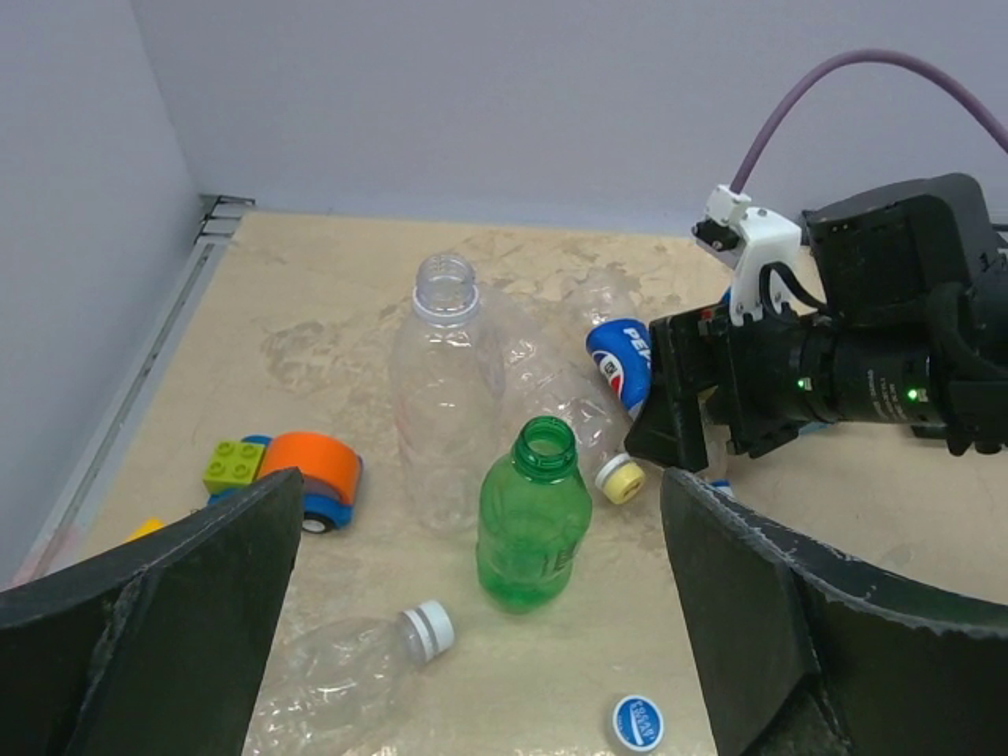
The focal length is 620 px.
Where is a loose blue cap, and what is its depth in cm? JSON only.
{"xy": [638, 723], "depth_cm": 33.9}
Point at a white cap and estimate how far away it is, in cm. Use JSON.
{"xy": [427, 632], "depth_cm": 35.0}
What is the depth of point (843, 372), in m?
0.320
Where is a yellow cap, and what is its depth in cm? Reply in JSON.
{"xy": [618, 481], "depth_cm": 41.7}
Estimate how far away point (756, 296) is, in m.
0.375
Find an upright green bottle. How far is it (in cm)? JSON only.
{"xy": [534, 522], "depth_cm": 30.6}
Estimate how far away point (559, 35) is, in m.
0.555
